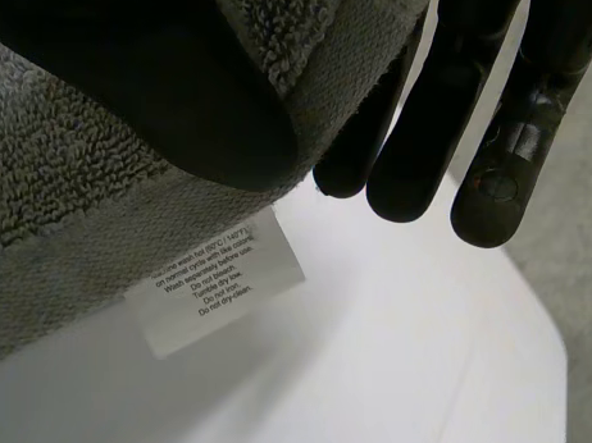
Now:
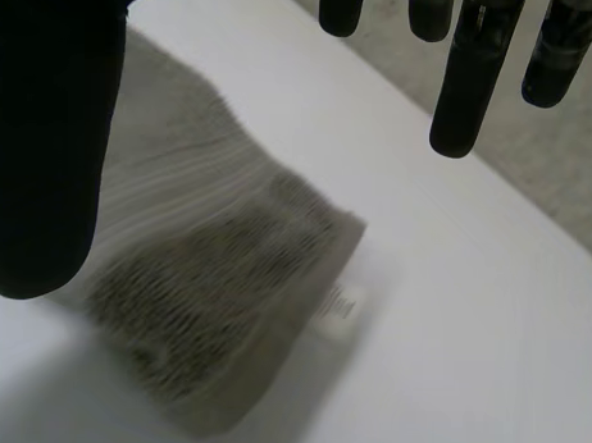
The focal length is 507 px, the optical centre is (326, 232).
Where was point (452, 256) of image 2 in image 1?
[389, 283]
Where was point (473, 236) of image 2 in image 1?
[422, 266]
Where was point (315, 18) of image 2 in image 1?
out of view
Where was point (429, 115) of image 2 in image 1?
hidden
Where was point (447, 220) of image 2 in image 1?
[397, 241]
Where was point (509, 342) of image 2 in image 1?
[427, 402]
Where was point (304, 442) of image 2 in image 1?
out of view
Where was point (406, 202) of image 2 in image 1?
[352, 207]
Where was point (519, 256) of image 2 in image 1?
[471, 302]
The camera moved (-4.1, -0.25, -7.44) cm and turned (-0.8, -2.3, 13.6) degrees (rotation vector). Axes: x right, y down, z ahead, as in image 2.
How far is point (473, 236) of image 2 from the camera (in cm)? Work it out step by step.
In image 1: (422, 266)
Lens distortion: small
Corrected for the turn = (422, 266) rotated by (0.8, 2.3, -13.6) degrees = (448, 233)
Shift in x = 448 − 473 = -25 px
Pixels from centre = 448 − 326 = 122 px
Depth = (focal length × move right − pixels from centre × move ahead) / shift = (507 × (-4.1) − 122 × (-7.44)) / (-25) = (-2078.7 − (-907.68)) / (-25) = -1171.02 / (-25) = 46.8 cm
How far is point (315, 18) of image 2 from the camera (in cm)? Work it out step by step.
In image 1: out of view, so can't triangulate
Depth by eye ≈ 67.8 cm
